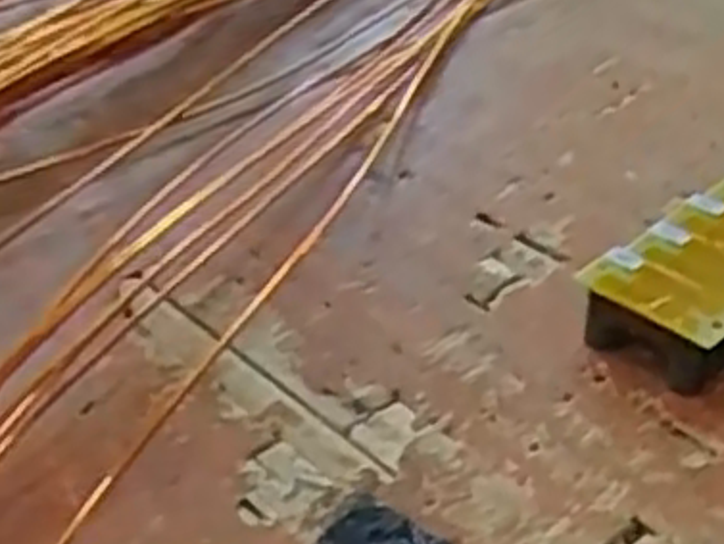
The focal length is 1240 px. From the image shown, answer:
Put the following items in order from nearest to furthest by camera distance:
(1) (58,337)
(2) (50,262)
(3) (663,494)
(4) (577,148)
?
(3) (663,494), (1) (58,337), (2) (50,262), (4) (577,148)

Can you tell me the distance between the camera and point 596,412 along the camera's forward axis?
53.1 centimetres

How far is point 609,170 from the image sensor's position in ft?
2.272

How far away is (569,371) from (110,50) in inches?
14.11

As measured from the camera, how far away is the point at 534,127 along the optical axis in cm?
73.2

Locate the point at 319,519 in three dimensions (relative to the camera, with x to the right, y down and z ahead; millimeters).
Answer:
(-17, 97, 483)

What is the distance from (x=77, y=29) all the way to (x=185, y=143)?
5.11 inches

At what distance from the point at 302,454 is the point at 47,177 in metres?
0.225

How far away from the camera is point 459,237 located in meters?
0.635

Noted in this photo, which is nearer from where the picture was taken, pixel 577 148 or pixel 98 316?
pixel 98 316

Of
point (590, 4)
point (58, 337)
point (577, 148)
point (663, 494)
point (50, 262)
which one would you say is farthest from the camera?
point (590, 4)

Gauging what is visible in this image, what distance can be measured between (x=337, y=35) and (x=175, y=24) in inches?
4.20

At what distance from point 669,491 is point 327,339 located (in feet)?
0.556

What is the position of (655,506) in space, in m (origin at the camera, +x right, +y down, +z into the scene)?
(0.117, 0.093, 0.487)

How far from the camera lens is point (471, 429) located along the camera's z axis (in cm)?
52.5

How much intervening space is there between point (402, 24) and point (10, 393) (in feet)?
1.428

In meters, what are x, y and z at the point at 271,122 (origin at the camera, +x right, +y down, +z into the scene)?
(-0.051, -0.086, 0.711)

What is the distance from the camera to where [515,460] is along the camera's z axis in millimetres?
506

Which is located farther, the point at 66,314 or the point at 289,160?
the point at 289,160

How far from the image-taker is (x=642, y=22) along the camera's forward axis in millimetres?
819

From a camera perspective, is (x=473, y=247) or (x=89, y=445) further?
(x=473, y=247)

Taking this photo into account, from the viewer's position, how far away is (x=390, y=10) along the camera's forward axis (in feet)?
2.890

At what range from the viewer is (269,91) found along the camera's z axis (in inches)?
29.23
